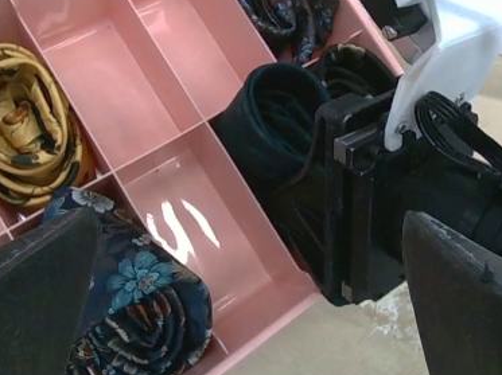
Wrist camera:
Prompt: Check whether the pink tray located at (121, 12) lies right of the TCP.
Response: No

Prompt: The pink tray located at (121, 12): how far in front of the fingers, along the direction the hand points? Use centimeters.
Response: 20.3 centimeters

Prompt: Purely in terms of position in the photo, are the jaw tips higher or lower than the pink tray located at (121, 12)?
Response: Lower

